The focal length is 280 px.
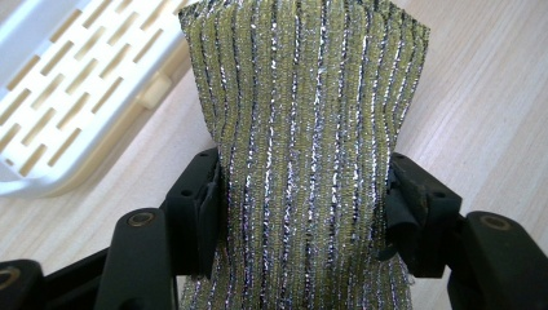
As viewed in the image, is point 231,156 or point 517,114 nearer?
point 231,156

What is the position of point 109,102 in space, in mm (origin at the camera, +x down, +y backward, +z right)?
(-26, -136, -80)

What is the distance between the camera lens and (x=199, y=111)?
0.148 metres

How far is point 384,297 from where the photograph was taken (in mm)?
80

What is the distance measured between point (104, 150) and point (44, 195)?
0.108ft

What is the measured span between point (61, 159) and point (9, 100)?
0.044 m

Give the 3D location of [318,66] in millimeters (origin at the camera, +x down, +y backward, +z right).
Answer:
(-23, -74, 12)

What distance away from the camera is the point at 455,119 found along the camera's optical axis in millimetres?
140

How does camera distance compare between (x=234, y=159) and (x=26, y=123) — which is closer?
(x=234, y=159)

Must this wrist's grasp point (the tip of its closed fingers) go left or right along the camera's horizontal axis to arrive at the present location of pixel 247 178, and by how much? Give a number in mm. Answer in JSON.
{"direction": "left", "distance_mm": 17}

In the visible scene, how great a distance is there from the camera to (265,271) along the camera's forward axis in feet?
0.259

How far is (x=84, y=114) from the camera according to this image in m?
0.137

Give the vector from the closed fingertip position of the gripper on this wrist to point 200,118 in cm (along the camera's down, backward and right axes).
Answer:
(-2.7, -3.4, -4.8)

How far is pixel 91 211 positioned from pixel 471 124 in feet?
0.643

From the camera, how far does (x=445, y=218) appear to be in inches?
2.64

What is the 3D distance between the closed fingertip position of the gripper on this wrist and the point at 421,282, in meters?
0.079

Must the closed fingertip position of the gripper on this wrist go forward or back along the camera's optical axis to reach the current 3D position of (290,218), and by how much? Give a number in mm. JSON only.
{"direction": "back", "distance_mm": 36}

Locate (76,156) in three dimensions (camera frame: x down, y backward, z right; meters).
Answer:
(0.001, -0.132, -0.093)

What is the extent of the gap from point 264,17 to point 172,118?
0.093m

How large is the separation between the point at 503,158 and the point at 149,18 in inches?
7.59

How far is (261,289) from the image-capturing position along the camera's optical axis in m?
0.079

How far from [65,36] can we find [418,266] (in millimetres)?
188

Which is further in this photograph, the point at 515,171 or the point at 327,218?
the point at 515,171

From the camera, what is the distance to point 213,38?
76 mm

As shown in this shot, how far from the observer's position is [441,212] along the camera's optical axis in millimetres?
67
